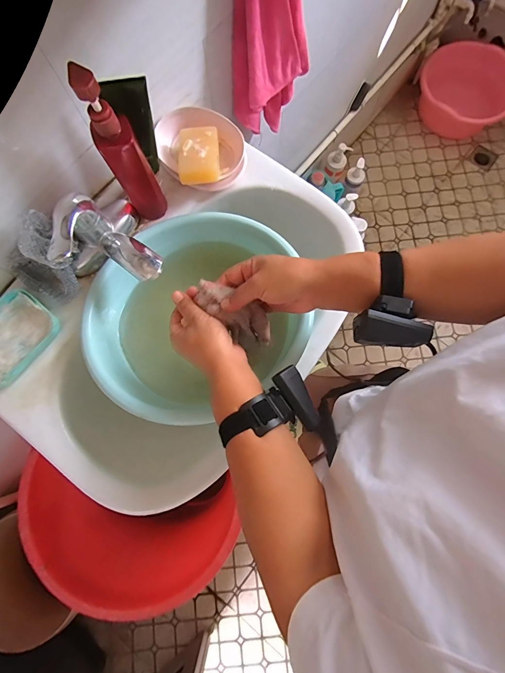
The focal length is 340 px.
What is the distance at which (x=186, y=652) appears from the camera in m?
1.038

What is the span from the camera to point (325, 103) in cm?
125.4

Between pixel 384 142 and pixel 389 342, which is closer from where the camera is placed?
pixel 389 342

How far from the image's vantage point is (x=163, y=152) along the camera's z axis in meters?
0.541

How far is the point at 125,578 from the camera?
749mm

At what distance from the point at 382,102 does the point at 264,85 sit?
46.67 inches

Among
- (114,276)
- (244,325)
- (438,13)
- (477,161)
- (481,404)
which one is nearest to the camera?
(481,404)

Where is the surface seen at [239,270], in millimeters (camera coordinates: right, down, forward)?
(-16, -80, 406)

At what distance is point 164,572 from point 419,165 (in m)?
1.772

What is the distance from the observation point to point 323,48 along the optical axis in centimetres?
110.1

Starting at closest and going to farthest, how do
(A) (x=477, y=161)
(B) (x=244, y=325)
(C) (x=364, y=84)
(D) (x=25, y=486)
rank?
(B) (x=244, y=325) → (D) (x=25, y=486) → (C) (x=364, y=84) → (A) (x=477, y=161)

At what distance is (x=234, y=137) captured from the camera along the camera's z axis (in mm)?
526

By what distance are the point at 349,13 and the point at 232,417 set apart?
129.4 cm

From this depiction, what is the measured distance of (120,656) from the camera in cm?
110.0

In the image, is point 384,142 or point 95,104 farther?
point 384,142

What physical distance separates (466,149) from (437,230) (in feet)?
1.573

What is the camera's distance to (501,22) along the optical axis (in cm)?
146.6

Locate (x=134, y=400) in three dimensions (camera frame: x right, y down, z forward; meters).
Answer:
(-0.148, 0.081, 0.424)

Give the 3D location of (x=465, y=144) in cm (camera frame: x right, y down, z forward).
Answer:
(98.0, -88.0, 155.3)

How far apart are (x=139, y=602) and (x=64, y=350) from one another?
0.592 meters

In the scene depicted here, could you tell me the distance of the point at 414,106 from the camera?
1610 millimetres

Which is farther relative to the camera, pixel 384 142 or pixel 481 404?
pixel 384 142

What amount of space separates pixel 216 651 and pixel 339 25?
2.016 meters
